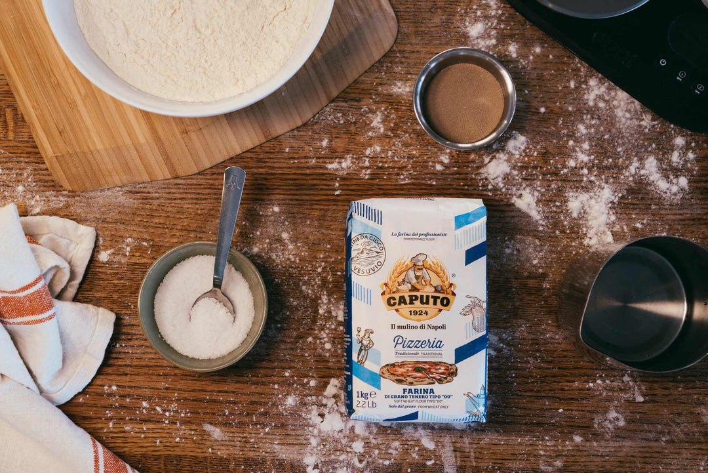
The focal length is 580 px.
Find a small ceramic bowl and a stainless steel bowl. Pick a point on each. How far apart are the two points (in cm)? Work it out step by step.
Small ceramic bowl: at (155, 284), depth ≈ 46.8 cm
Stainless steel bowl: at (469, 60), depth ≈ 48.1 cm
Gap in the image plane ≈ 31.6 cm
Depth gap = 48.1 - 46.8 = 1.3 cm
Total distance = √(gap in the image plane² + depth gap²) = √(31.6² + 1.3²) = 31.6 cm
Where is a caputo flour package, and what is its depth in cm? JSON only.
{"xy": [417, 311], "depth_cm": 44.6}
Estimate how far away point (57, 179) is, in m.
0.486
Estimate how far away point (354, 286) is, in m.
0.448
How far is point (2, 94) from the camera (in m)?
0.486
